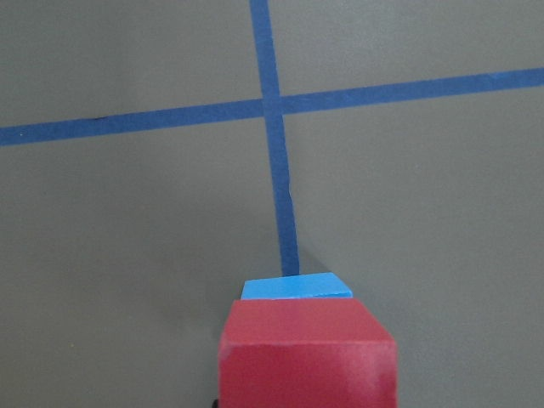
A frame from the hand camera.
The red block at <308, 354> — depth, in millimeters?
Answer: around 109 mm
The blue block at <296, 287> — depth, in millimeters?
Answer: around 189 mm
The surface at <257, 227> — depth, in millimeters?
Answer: around 215 mm
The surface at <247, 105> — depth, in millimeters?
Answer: around 215 mm
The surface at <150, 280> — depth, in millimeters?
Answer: around 214 mm
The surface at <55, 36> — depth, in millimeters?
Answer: around 212 mm
